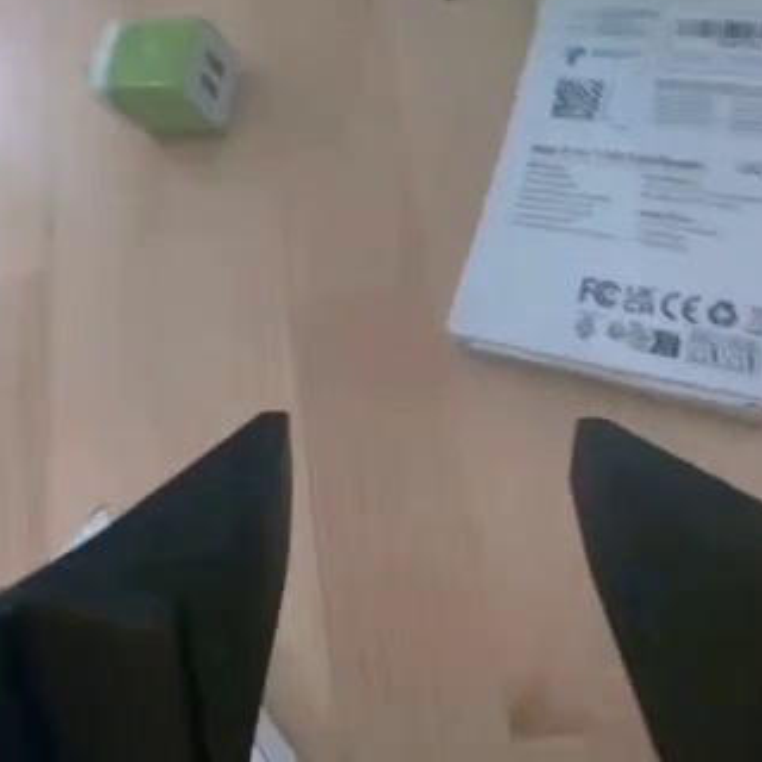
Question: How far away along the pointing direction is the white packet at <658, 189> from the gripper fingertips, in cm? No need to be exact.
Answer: 10 cm

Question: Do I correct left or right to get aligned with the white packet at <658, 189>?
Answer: right

